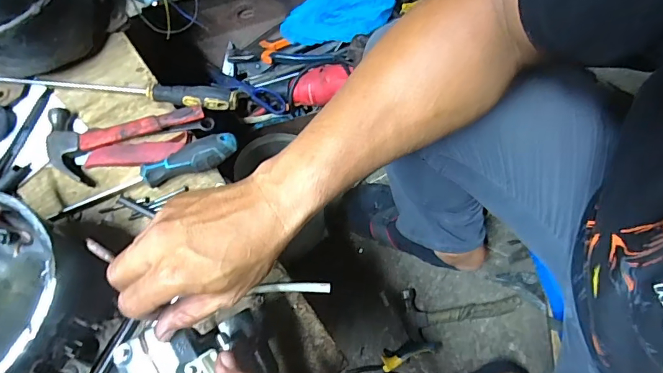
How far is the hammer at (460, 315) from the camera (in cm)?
78.0
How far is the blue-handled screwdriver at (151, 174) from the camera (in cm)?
50.2
